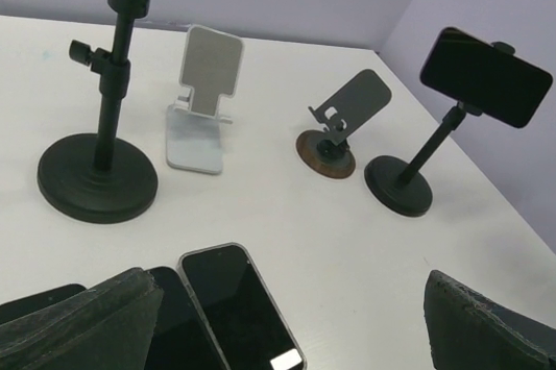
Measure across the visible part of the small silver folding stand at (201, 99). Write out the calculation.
True size ~ 15.8 cm
Opposite edges: (189, 170), (214, 30)
Size in pixels = sqrt((214 - 189)**2 + (170 - 30)**2) = 142 px
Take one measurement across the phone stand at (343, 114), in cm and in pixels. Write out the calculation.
True size ~ 14.8 cm
Opposite edges: (315, 170), (367, 70)
Size in pixels = sqrt((367 - 315)**2 + (170 - 70)**2) = 113 px
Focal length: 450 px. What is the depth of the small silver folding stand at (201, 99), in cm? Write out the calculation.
Distance = focal length * true size / size in pixels = 450 * 15.8 / 142 = 50.1 cm
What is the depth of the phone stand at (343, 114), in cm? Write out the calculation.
Distance = focal length * true size / size in pixels = 450 * 14.8 / 113 = 58.9 cm
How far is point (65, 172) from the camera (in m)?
0.43
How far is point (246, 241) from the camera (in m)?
0.50
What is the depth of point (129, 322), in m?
0.13
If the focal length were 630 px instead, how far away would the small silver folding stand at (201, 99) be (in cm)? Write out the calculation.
Distance = focal length * true size / size in pixels = 630 * 15.8 / 142 = 70.1 cm
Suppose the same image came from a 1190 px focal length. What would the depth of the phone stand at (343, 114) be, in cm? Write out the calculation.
Distance = focal length * true size / size in pixels = 1190 * 14.8 / 113 = 155.9 cm
